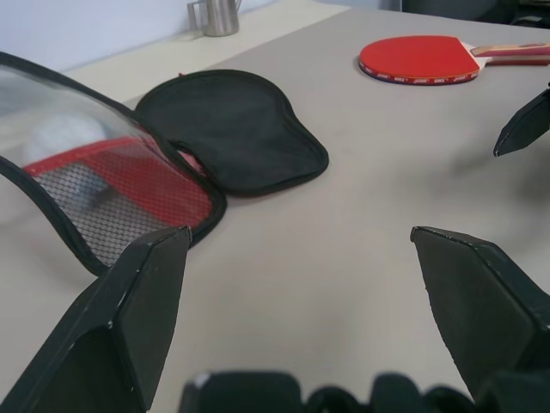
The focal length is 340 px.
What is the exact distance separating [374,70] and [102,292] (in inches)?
18.02

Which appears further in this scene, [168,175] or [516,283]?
[168,175]

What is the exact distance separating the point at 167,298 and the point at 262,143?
0.271 m

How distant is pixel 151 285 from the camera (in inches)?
2.83

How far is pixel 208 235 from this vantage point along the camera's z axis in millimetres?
259

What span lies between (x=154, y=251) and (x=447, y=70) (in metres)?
0.458

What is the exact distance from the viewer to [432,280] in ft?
0.300

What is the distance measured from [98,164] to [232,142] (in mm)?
129

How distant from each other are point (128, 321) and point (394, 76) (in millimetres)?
446

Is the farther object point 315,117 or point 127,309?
point 315,117

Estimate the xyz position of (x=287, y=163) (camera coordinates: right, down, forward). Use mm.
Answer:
(15, -41, 308)

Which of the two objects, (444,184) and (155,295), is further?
(444,184)

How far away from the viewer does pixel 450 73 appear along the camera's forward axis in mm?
407

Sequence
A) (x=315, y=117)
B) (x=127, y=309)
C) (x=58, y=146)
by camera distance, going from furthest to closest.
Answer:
(x=315, y=117) → (x=58, y=146) → (x=127, y=309)

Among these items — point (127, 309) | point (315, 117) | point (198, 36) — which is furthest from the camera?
point (198, 36)

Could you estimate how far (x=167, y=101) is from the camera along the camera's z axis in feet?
1.359

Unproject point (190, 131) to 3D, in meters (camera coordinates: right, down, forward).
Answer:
(-0.085, -0.082, 0.357)

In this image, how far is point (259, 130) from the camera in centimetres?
35.6

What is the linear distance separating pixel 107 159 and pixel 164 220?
65 mm

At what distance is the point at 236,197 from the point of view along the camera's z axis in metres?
0.289

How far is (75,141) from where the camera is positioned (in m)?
0.258

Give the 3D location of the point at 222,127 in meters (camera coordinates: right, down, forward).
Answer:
(-0.052, -0.086, 0.360)

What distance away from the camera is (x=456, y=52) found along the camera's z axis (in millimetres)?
451
